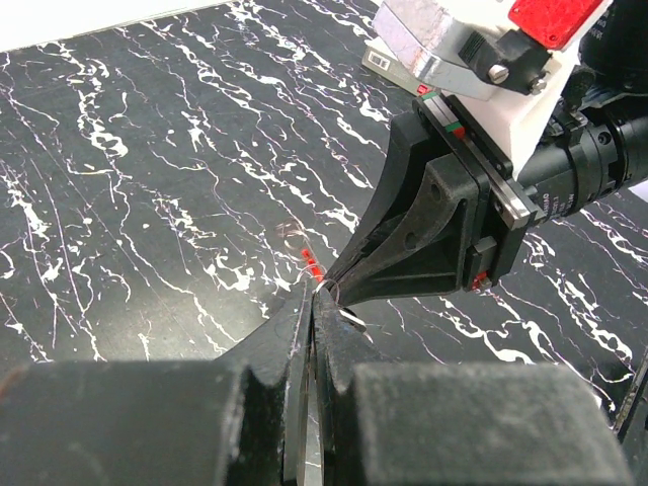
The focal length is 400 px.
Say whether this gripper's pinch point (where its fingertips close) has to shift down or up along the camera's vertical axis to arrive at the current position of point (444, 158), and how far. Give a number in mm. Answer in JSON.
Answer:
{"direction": "up", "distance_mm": 55}

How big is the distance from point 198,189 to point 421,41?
1.003 ft

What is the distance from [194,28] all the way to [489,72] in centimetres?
53.3

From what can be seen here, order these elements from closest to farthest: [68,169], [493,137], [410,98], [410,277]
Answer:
[493,137] < [410,277] < [68,169] < [410,98]

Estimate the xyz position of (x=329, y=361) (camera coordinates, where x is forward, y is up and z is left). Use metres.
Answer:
(0.078, -0.023, -0.003)

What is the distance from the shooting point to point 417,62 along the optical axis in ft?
0.421

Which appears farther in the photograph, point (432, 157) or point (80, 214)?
point (80, 214)

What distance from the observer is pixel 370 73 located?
57.4 cm

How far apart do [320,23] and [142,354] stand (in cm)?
55.5

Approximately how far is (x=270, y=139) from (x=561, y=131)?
0.328m

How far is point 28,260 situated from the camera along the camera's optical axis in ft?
1.039

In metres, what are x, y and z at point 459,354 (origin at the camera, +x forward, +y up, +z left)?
(0.358, -0.099, -0.129)

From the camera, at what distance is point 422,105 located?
0.585 ft

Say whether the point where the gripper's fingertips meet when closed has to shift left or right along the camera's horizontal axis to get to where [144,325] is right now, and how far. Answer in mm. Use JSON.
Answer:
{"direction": "left", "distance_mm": 133}

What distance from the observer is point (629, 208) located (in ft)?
1.765

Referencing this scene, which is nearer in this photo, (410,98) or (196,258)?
(196,258)

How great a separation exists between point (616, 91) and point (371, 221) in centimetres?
12.3

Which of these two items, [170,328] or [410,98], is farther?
[410,98]

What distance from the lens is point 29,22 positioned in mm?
456

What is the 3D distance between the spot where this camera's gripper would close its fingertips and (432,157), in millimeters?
87

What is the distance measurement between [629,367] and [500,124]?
1.259ft

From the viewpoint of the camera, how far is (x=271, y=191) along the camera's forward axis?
412mm

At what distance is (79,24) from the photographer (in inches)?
19.16

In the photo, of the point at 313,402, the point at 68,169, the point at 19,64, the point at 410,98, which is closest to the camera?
the point at 313,402

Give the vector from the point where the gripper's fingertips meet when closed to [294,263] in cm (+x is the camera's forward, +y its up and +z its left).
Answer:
(22.2, 0.2, 1.9)

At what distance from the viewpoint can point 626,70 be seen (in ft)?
0.528

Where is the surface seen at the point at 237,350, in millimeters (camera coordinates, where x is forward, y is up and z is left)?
(86, -23, 17)
